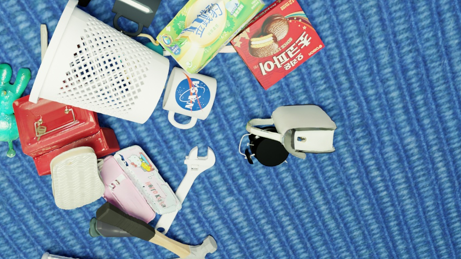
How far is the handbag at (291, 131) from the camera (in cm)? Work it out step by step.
Edge pixels: (245, 129), (336, 129)
Actual size ≈ 19.3 cm
Size in pixels = 336 - 245 = 91 px
Focal length ≈ 410 px
Depth = focal length * actual size / size in pixels = 410 * 19.3 / 91 = 87.0 cm
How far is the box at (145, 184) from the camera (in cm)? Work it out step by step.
Edge pixels: (108, 156), (153, 219)
Actual size ≈ 18.1 cm
Size in pixels = sqrt((153 - 108)^2 + (219 - 156)^2) = 77 px
Depth = focal length * actual size / size in pixels = 410 * 18.1 / 77 = 96.4 cm
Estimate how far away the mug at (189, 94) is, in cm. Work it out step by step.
Edge pixels: (197, 73), (181, 129)
Actual size ≈ 12.2 cm
Size in pixels = sqrt((197 - 181)^2 + (129 - 73)^2) = 58 px
Depth = focal length * actual size / size in pixels = 410 * 12.2 / 58 = 86.2 cm
